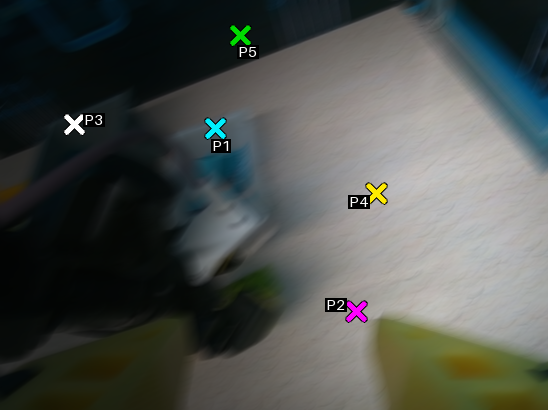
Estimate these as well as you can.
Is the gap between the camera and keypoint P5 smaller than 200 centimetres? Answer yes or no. yes
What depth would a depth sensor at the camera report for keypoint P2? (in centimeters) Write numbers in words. thirty-five centimetres
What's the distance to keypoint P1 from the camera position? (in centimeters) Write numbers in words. forty-eight centimetres
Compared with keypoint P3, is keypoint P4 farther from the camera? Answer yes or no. no
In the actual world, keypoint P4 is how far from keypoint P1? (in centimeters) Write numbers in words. twenty-four centimetres
